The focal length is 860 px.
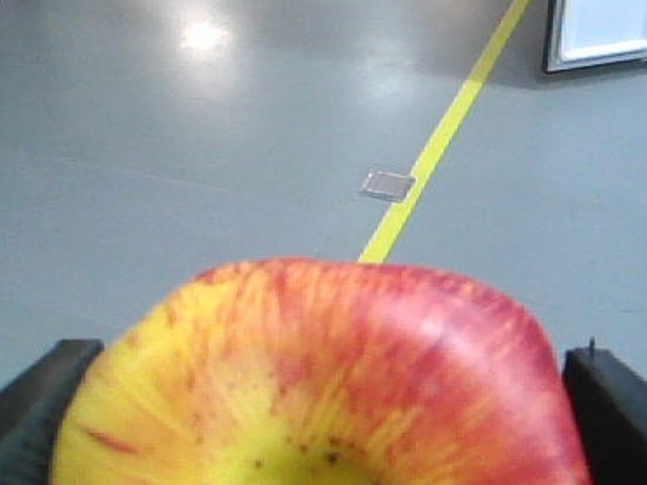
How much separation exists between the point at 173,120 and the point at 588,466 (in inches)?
96.67

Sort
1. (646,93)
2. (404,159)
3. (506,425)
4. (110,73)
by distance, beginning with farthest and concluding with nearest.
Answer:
(110,73), (646,93), (404,159), (506,425)

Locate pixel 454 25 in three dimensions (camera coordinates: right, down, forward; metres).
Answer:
(0.452, -0.752, 2.923)

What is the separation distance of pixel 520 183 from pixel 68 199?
3.735 ft

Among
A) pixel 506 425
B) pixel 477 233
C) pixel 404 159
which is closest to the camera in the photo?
pixel 506 425

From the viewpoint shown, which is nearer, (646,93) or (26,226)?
(26,226)

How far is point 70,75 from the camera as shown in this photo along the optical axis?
9.022 ft

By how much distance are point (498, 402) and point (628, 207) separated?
2.068 m

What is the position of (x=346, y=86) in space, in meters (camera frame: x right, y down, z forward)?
(0.071, -0.480, 2.603)

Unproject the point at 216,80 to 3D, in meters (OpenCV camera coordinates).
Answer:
(-0.336, -0.508, 2.676)

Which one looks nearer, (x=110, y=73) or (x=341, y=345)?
(x=341, y=345)

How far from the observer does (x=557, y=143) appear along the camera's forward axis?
2.281 meters

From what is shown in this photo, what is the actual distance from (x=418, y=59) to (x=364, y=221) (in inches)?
34.81

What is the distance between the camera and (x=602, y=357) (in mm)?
114

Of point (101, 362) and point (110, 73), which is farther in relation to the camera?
point (110, 73)

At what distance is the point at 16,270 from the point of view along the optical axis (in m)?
1.967

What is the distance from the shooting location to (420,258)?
1.914 meters

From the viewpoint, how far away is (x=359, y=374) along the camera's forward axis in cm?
9.7

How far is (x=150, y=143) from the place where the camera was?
2.390 meters

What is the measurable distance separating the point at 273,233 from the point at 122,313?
1.319 feet

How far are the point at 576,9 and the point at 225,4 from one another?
53.05 inches

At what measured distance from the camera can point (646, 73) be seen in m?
2.566

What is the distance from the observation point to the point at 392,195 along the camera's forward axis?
2.125 meters
